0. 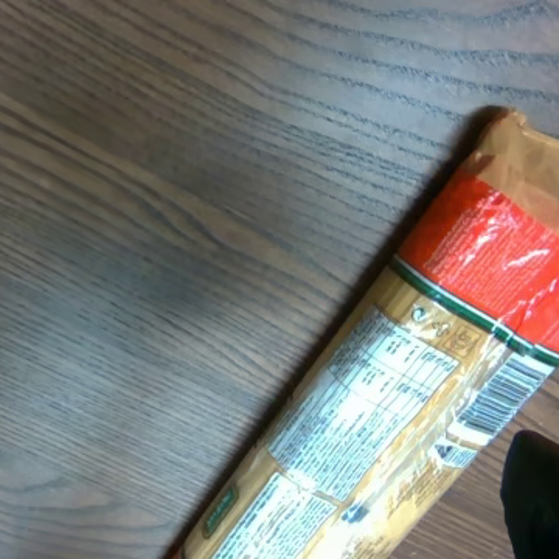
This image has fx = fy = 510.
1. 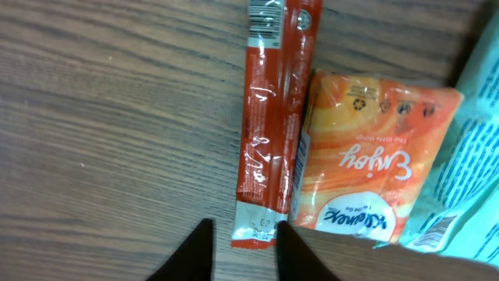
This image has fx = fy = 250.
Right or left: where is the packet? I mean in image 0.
right

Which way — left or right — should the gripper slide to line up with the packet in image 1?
right

